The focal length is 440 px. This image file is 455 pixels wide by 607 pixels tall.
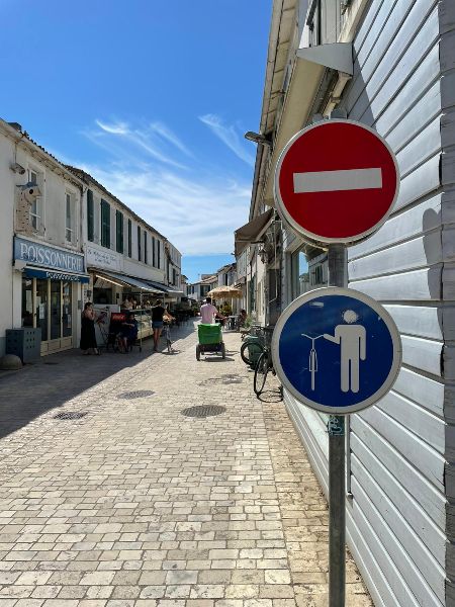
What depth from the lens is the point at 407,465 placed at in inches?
82.3

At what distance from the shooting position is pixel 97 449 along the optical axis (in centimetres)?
536

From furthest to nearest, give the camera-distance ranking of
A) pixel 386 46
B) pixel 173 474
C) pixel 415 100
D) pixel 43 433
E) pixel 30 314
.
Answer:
pixel 30 314 > pixel 43 433 > pixel 173 474 > pixel 386 46 > pixel 415 100

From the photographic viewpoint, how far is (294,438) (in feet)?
18.6

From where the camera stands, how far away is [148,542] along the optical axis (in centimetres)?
326

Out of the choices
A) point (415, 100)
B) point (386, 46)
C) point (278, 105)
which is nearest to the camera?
point (415, 100)

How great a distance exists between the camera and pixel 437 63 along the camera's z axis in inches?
70.6

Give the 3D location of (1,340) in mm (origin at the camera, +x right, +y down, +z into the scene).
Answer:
(-5829, 952, 11367)

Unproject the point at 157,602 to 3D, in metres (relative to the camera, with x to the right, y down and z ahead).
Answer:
(-0.42, 1.77, 2.61)

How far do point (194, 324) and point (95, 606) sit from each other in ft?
104

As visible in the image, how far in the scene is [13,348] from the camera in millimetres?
11625

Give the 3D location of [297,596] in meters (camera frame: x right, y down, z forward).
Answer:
(0.43, 1.77, 2.67)

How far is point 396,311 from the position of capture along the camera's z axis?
2303 millimetres

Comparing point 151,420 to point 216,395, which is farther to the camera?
point 216,395

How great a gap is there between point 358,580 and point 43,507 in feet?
8.74

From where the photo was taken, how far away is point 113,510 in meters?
3.78

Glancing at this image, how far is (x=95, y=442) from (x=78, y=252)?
1189 centimetres

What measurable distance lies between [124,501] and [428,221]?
346 centimetres

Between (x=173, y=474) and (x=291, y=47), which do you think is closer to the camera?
(x=173, y=474)

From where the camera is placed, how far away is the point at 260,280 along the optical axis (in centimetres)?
1800

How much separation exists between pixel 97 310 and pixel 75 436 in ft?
34.9

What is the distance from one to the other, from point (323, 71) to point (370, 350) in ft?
9.71

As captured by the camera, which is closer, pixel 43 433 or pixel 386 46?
pixel 386 46
